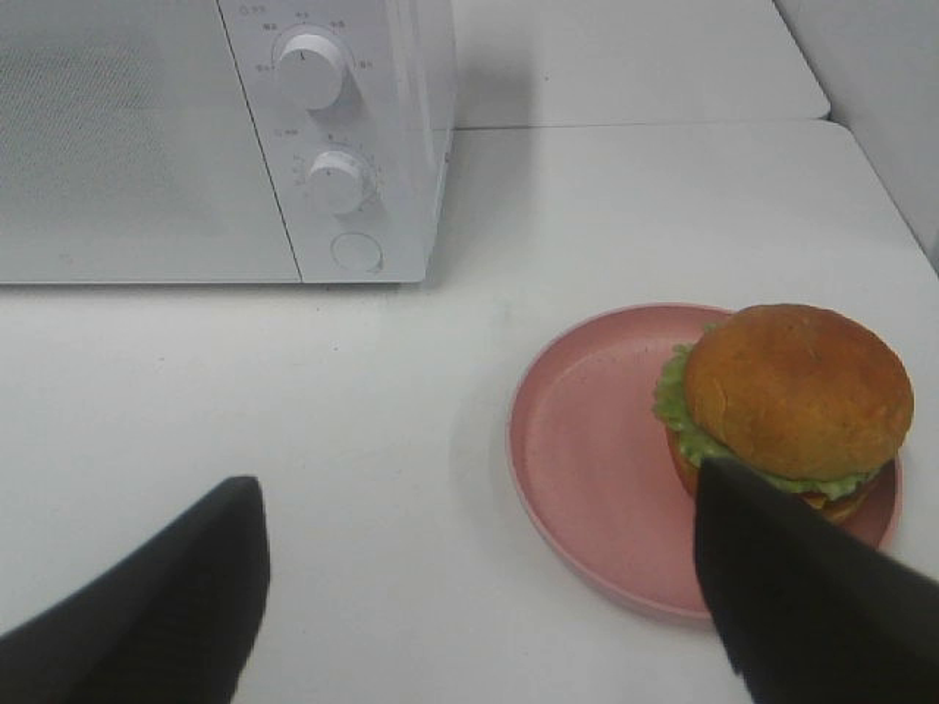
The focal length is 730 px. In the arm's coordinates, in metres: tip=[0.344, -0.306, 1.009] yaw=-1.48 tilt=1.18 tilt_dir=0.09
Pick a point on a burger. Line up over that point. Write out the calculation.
Burger: pixel (797, 392)
Where the gripper would land: below the picture
Gap right in the picture: about 0.147 m
Gap up in the picture: about 0.163 m
Picture right, in the arm's axes = (cos(yaw), sin(yaw)) = (cos(-1.48), sin(-1.48)) = (0.091, -0.996)
Picture up, in the arm's axes = (-sin(yaw), cos(yaw)) = (0.996, 0.091)
Move = gap right * picture right + gap up * picture up = 0.147 * (0.091, -0.996) + 0.163 * (0.996, 0.091) = (0.176, -0.132) m
Goal = tip + move = (0.344, -0.306) + (0.176, -0.132) = (0.520, -0.438) m
Distance to move = sqrt(0.176^2 + (-0.132)^2) = 0.220 m
Lined up before the move (within 0.02 m)? 0.220 >= 0.02, so no
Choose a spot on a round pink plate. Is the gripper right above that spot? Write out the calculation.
Round pink plate: pixel (596, 455)
Where the gripper would land: below the picture
Gap right in the picture: about 0.077 m
Gap up in the picture: about 0.202 m
Picture right, in the arm's axes = (cos(yaw), sin(yaw)) = (cos(-1.48), sin(-1.48)) = (0.091, -0.996)
Picture up, in the arm's axes = (-sin(yaw), cos(yaw)) = (0.996, 0.091)
Move = gap right * picture right + gap up * picture up = 0.077 * (0.091, -0.996) + 0.202 * (0.996, 0.091) = (0.208, -0.058) m
Goal = tip + move = (0.344, -0.306) + (0.208, -0.058) = (0.552, -0.364) m
Distance to move = sqrt(0.208^2 + (-0.058)^2) = 0.216 m
Lined up (within 0.02 m)? 0.216 >= 0.02, so no
